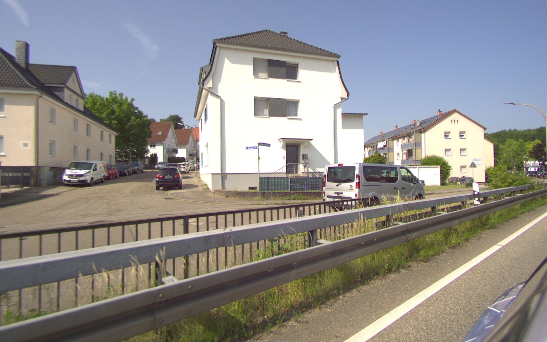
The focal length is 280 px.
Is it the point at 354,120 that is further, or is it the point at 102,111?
the point at 102,111

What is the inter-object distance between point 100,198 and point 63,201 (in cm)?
166

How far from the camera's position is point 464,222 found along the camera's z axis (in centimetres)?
688

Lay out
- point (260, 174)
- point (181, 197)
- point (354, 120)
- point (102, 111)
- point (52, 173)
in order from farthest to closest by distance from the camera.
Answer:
point (102, 111) → point (354, 120) → point (52, 173) → point (260, 174) → point (181, 197)

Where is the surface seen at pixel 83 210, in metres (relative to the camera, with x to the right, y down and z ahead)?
(-7.84, 1.72, 11.91)

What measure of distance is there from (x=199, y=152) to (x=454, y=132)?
39134 mm

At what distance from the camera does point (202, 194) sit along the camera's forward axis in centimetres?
1766

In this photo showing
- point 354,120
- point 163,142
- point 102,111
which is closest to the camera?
point 354,120

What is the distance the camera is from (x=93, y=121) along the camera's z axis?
32.7m

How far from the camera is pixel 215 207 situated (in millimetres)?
13309

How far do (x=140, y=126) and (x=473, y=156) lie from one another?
5728 centimetres

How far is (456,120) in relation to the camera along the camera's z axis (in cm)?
4432

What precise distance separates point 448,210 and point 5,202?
2041cm

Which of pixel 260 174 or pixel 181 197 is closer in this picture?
pixel 181 197

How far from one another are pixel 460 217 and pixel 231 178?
1534 centimetres

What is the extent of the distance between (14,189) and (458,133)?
5369 centimetres

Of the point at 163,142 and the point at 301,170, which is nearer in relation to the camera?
the point at 301,170

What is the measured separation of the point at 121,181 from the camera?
85.7ft

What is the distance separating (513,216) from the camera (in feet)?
29.1

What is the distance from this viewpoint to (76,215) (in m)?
10.9

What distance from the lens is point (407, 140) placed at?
165 ft

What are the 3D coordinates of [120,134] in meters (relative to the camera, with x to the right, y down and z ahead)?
(-27.09, -5.78, 51.46)

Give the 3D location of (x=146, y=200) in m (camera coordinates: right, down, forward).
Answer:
(-6.48, 1.64, 14.82)
